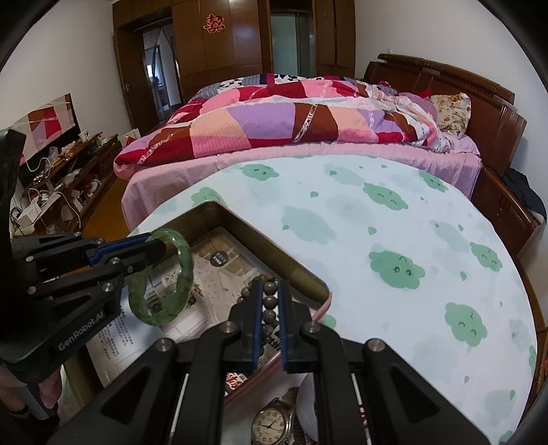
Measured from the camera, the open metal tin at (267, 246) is 0.171 m away.
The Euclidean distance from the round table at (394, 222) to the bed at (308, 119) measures 0.637 m.
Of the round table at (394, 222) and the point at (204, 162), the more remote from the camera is the point at (204, 162).
